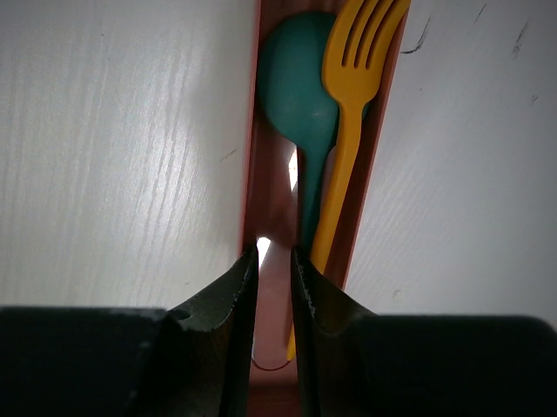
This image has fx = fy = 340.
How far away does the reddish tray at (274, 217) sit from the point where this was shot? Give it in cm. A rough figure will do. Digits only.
15
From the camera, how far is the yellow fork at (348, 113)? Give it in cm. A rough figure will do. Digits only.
11
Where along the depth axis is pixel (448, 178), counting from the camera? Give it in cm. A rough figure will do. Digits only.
15
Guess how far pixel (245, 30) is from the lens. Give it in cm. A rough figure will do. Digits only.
12
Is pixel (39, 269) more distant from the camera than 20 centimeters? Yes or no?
No.
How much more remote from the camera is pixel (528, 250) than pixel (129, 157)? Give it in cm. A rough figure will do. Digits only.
5
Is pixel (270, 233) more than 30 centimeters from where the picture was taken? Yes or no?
No.
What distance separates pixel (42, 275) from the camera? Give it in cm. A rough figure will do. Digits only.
15
